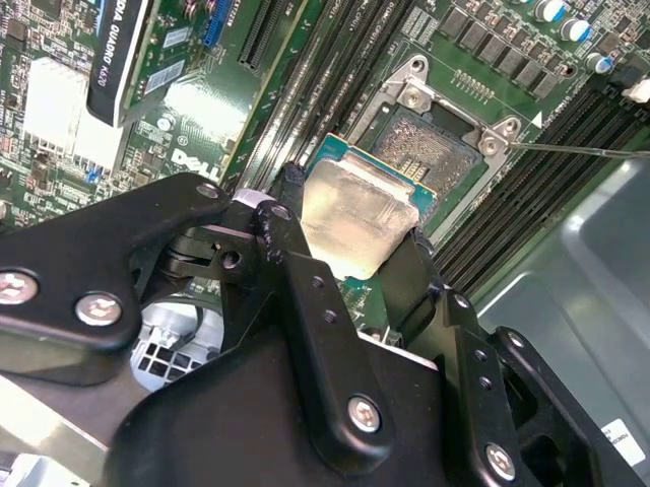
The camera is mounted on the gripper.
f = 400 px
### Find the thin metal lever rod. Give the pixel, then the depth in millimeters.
[579, 149], 195 mm

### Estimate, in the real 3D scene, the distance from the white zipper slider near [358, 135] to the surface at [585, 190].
I don't see a white zipper slider.

